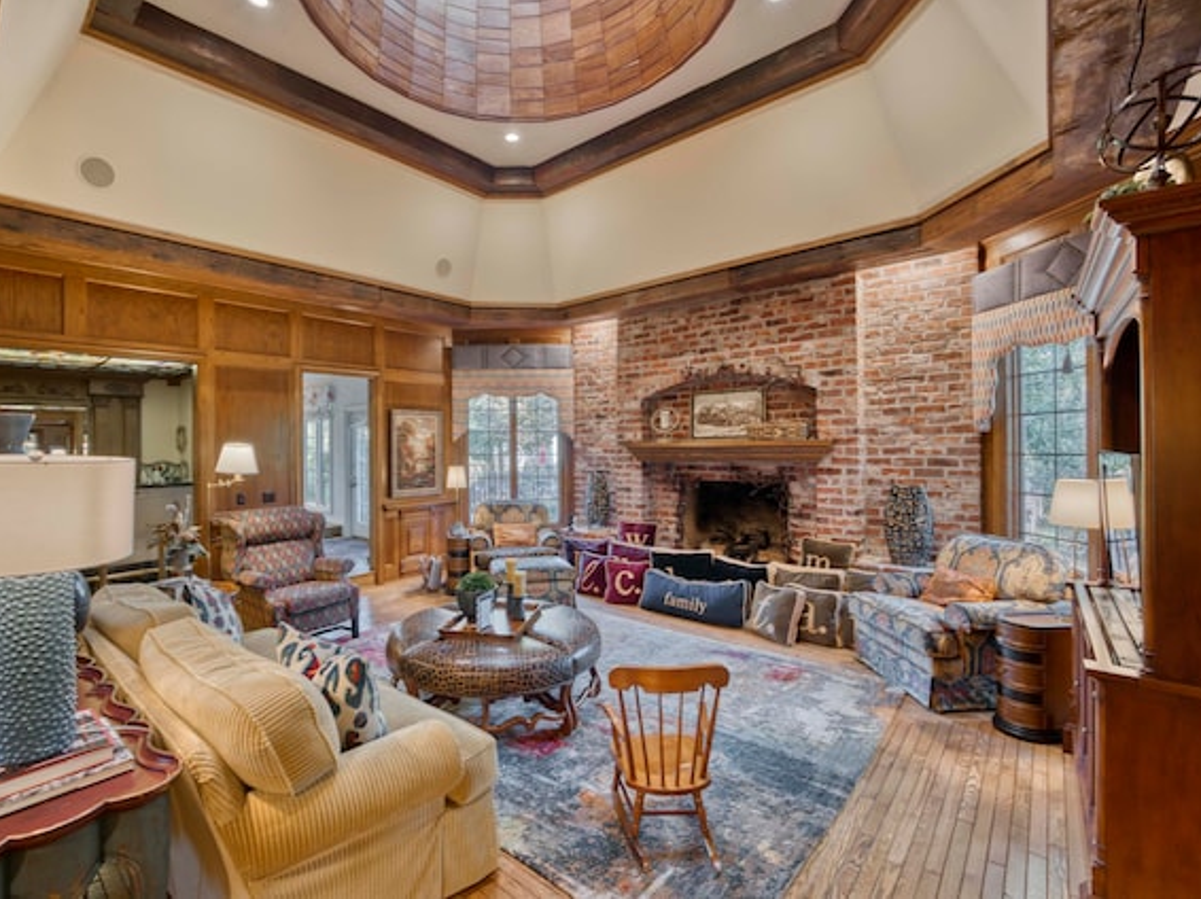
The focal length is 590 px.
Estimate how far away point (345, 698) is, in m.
2.04
